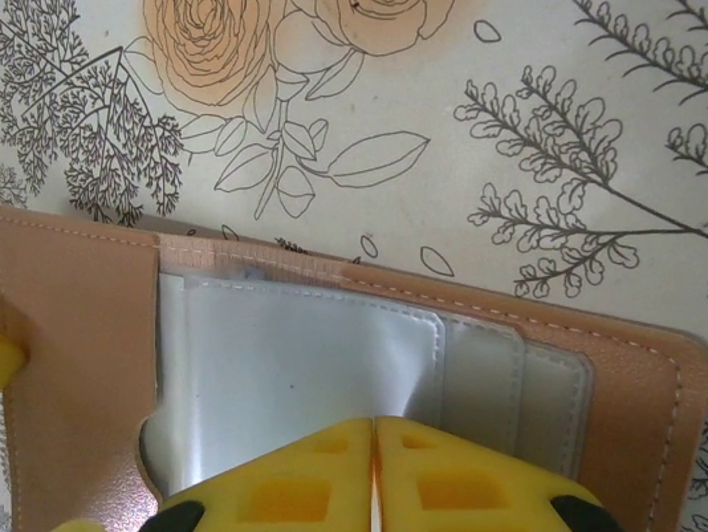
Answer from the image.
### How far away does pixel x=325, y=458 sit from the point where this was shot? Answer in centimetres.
7.5

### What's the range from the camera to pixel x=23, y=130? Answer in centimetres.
14.8

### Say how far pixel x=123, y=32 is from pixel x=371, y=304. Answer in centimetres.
8.6

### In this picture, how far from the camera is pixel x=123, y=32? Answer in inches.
4.6

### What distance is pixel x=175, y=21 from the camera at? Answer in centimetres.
10.9

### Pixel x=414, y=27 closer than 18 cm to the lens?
Yes.

